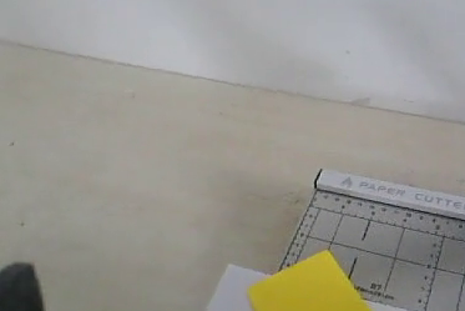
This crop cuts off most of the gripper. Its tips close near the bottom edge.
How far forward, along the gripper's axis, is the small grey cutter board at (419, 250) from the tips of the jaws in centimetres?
30.9
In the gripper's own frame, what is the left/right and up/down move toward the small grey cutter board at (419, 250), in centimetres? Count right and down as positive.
(11.6, 16.5)
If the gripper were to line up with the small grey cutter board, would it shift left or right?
right
